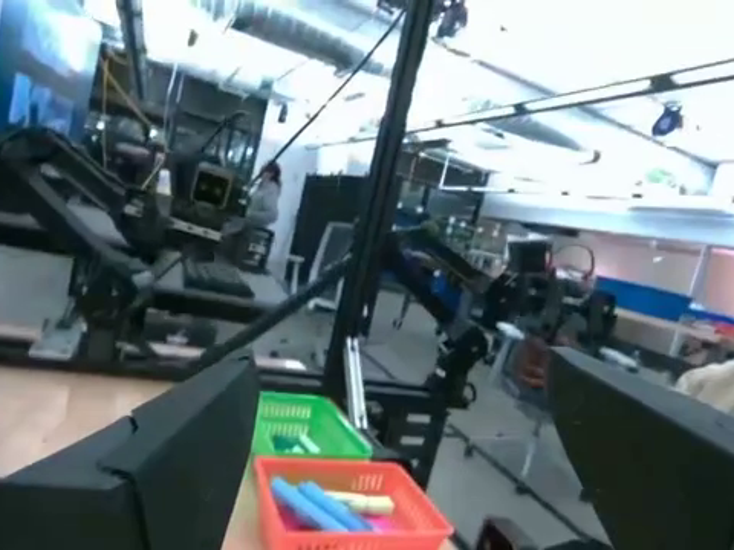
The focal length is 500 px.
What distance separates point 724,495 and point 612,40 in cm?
408.6

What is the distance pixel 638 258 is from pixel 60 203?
4.827 m

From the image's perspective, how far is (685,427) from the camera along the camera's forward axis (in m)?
0.070

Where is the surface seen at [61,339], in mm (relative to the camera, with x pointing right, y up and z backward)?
(-442, -94, -698)

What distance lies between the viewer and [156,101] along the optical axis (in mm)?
4485

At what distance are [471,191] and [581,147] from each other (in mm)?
1058

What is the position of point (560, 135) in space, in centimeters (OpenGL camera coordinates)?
(177.0, 128.1, -458.8)

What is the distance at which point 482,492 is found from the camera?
2347 millimetres

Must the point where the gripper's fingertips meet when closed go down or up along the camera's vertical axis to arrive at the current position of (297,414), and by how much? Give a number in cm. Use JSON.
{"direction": "down", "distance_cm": 15.8}

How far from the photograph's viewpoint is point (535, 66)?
13.074 ft

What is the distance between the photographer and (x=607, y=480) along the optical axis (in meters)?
0.086

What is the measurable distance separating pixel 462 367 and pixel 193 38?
4.420 meters

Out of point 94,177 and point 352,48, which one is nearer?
point 94,177

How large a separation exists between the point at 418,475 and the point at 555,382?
87.1 cm

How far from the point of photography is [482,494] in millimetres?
2329

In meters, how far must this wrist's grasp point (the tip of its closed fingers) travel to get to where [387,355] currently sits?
4.221

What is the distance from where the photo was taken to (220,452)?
83mm

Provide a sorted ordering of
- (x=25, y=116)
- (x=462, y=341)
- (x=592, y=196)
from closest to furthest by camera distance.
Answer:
(x=462, y=341), (x=25, y=116), (x=592, y=196)

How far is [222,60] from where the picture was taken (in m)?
4.491

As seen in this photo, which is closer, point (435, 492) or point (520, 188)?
point (435, 492)

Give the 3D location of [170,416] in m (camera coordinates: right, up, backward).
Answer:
(-0.030, -0.021, -0.073)

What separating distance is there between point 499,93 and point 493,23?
82.3 cm

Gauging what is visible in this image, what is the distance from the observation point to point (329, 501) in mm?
432

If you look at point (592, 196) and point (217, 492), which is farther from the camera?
point (592, 196)

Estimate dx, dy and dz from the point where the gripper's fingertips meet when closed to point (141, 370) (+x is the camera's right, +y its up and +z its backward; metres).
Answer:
(-0.329, -0.116, -0.585)

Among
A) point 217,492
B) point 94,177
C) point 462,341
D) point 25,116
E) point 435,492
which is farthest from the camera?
point 435,492

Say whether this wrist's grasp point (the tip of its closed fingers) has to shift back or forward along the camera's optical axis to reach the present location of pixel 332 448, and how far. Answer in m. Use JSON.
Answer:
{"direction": "forward", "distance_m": 0.471}
